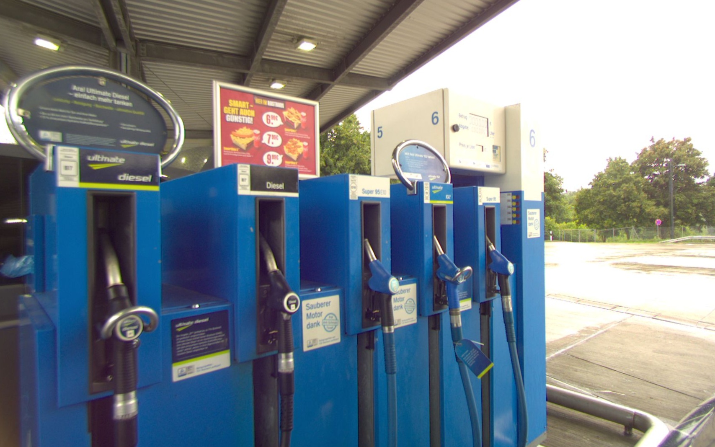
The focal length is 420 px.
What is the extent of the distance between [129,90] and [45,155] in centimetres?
121

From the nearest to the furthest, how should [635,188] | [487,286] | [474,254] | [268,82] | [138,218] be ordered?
[138,218]
[268,82]
[487,286]
[474,254]
[635,188]

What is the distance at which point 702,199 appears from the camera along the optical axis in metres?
47.9

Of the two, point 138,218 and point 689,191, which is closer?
point 138,218

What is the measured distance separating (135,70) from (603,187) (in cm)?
5908

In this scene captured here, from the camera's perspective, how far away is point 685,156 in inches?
1899

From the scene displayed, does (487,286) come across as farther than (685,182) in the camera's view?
No

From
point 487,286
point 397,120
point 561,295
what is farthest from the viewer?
point 487,286

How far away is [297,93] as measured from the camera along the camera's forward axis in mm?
1600

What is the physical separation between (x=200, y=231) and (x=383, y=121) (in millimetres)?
1087

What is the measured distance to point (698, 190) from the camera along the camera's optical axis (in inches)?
1922

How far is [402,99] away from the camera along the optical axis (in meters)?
2.06

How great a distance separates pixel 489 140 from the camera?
1.87 meters

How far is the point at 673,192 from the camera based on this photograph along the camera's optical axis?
49.2 m

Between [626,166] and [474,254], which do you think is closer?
[474,254]

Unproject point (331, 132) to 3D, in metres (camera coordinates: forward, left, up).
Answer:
(1.57, 0.10, 0.33)

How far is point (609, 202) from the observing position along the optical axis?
166 feet

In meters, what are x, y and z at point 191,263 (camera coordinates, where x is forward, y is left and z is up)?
(2.35, 0.94, -0.22)

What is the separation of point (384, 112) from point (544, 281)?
33.2ft

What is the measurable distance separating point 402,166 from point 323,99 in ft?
1.38

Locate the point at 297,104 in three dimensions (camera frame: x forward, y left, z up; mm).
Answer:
(1498, 216, 413)

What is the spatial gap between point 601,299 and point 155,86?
9.18 metres

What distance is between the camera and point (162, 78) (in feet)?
3.36
